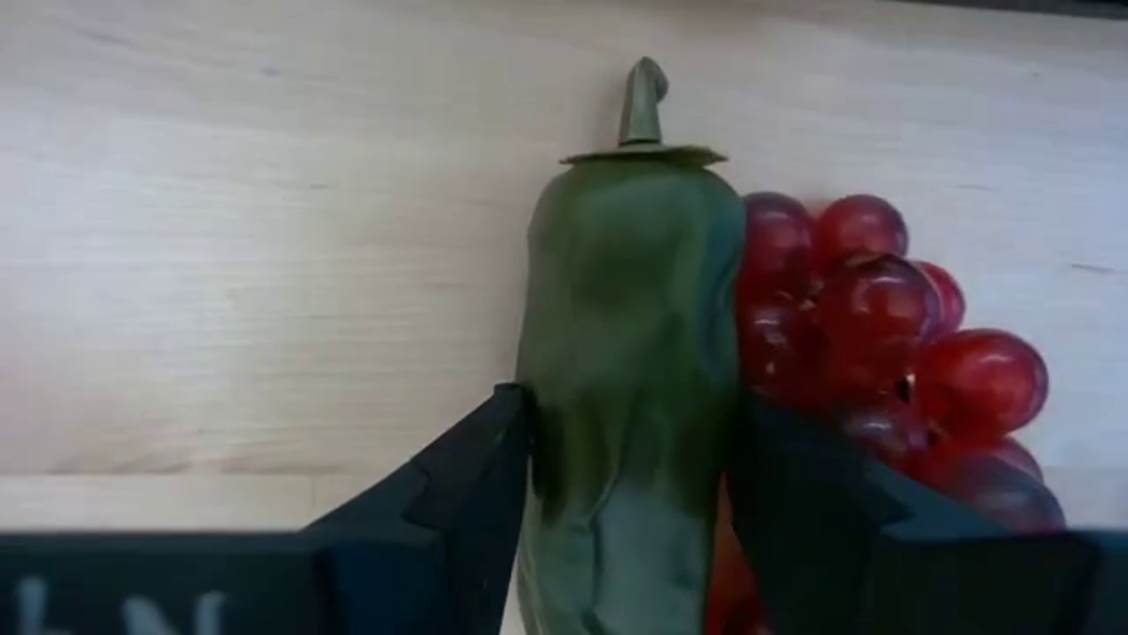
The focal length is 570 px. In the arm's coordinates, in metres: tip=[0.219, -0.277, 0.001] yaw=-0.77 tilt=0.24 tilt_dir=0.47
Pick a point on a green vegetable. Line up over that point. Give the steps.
Green vegetable: at (628, 336)
Where the gripper would land: (615, 415)
Gap right in the image: about -0.002 m
Gap up in the image: about 0.019 m
Image right, in the arm's axes = (cos(yaw), sin(yaw)) = (cos(-0.77), sin(-0.77)) = (0.718, -0.696)
Image up, in the arm's axes = (-sin(yaw), cos(yaw)) = (0.696, 0.718)
Move = gap right * image right + gap up * image up = -0.002 * (0.718, -0.696) + 0.019 * (0.696, 0.718) = (0.012, 0.015) m
Goal = tip + move = (0.219, -0.277) + (0.012, 0.015) = (0.231, -0.262) m
Length of the move = sqrt(0.012^2 + 0.015^2) = 0.019 m
Lined up before the move (within 0.02 m)? 0.019 < 0.02, so yes
